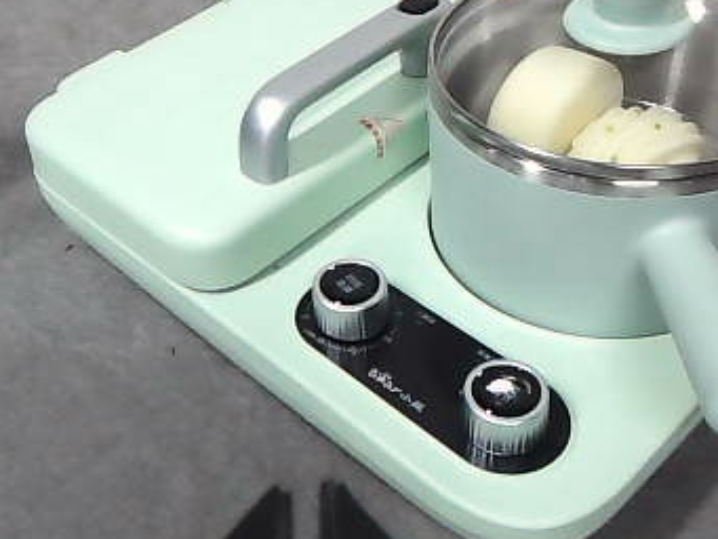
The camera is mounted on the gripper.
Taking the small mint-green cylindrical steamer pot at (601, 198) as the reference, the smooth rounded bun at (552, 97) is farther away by 61 millimeters.
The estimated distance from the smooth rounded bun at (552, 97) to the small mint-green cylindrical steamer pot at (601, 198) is 78 millimeters.
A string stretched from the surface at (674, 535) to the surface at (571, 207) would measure 150 millimeters.
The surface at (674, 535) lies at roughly 404 millimeters from the camera.
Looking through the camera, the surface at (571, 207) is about 363 millimeters away.
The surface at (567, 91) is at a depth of 417 millimeters.
